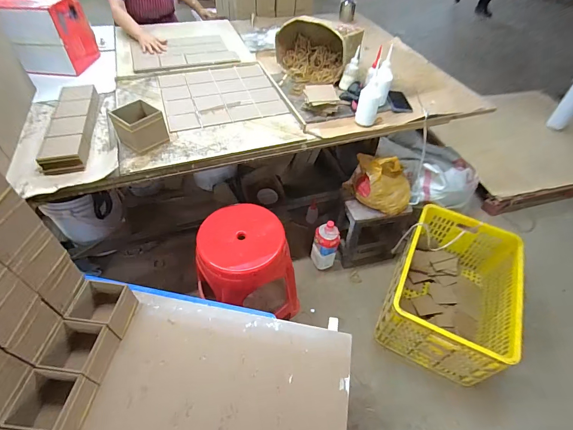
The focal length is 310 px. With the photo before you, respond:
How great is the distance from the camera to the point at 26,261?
65.9 centimetres

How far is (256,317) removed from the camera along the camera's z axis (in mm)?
921

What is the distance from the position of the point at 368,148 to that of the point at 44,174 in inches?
50.75

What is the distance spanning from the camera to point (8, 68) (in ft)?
3.557

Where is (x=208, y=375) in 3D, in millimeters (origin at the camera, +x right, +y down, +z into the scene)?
(-202, 416, 810)

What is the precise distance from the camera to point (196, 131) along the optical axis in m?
1.087

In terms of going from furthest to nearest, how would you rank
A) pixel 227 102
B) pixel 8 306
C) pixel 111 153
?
pixel 227 102, pixel 111 153, pixel 8 306

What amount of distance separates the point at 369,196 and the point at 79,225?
1273mm

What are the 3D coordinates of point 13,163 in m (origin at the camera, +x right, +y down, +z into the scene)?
(-0.844, -0.159, 0.978)

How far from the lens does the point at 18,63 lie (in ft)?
3.768

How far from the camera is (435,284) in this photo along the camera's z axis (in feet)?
4.813

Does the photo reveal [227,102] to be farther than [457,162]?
No

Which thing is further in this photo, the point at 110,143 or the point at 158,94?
the point at 158,94

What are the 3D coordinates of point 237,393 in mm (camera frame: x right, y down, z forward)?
(-122, 446, 780)

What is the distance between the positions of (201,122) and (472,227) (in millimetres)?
1209

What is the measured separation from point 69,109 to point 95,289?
2.273 ft

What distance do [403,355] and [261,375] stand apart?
2.297 ft

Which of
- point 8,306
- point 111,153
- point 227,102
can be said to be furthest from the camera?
point 227,102

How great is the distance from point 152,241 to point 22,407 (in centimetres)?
99.0

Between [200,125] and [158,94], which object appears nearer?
[200,125]

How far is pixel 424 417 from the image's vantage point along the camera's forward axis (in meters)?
1.131

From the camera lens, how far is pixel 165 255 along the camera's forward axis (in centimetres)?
160.8

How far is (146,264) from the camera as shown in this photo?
1.551m
